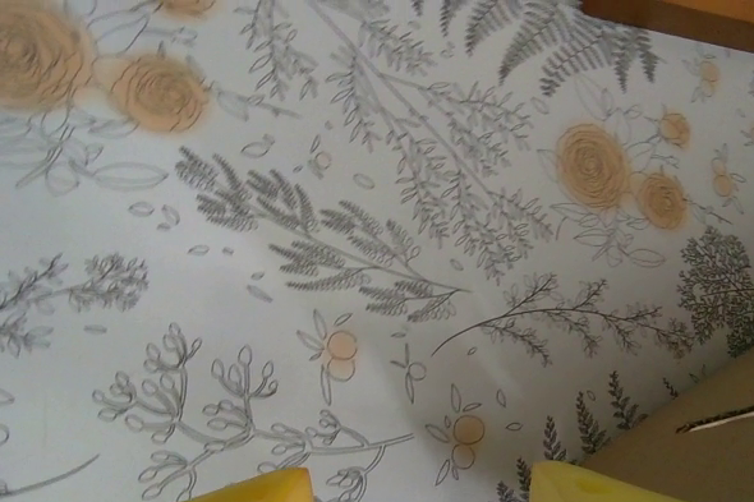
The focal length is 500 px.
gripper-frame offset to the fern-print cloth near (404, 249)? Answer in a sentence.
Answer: Travel 6 mm to the left, 9 mm up and 110 mm forward.
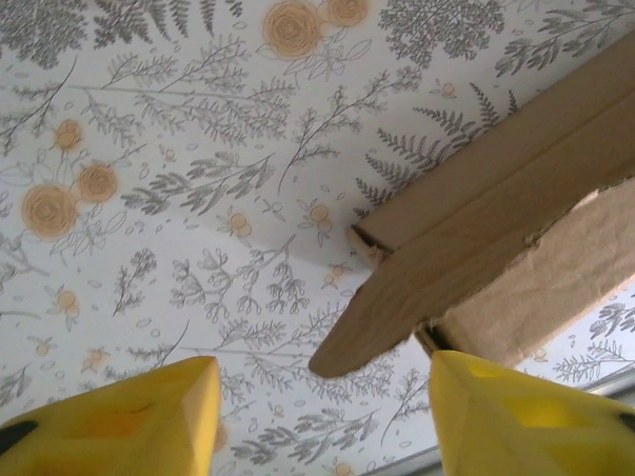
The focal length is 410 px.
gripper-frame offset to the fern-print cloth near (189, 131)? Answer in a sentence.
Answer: Travel 93 mm to the left, 5 mm up and 219 mm forward.
